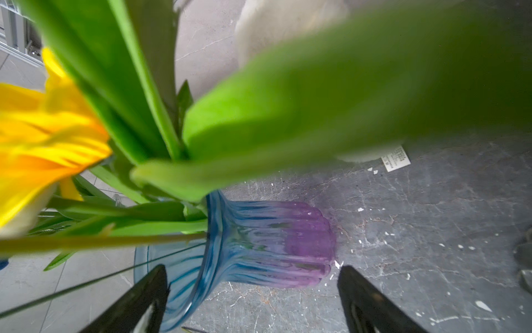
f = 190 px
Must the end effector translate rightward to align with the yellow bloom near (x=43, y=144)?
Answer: no
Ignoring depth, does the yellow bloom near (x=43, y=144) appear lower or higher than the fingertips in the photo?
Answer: higher
